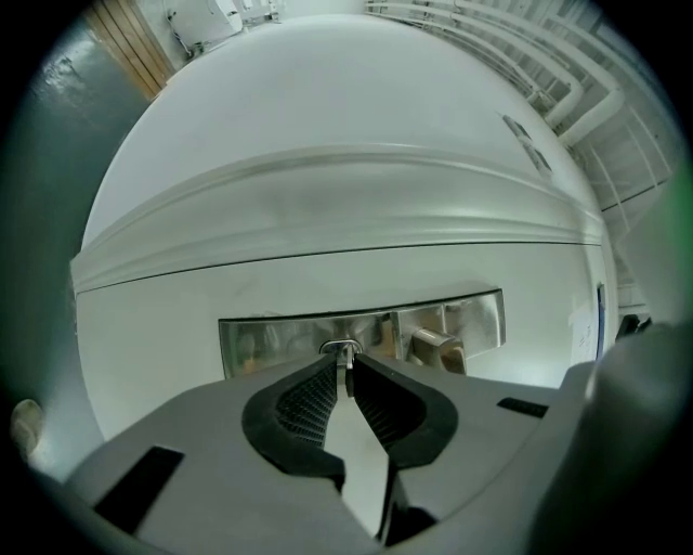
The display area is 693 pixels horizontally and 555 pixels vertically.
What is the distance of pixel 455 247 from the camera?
162 millimetres

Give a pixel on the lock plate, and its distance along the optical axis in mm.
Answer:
(271, 338), 143 mm

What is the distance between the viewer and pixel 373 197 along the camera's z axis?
0.153 metres

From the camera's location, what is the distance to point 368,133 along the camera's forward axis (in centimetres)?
16.1

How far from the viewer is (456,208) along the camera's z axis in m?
0.159

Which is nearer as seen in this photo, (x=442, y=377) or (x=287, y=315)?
(x=442, y=377)

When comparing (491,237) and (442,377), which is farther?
(491,237)

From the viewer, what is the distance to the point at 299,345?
142 millimetres

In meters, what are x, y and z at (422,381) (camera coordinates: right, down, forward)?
(0.034, 0.046, 0.061)

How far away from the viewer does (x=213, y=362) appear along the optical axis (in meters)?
0.140

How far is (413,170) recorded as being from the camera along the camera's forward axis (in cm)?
15.0

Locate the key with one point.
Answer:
(349,362)

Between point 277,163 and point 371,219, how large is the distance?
0.117 meters

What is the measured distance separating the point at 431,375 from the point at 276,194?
190mm

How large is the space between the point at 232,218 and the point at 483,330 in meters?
0.298

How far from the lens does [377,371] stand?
74 millimetres

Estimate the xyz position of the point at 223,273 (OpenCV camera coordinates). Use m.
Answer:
(-0.132, -0.003, 0.153)

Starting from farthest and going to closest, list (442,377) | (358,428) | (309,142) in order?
(309,142), (358,428), (442,377)

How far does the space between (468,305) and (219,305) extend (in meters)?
0.265
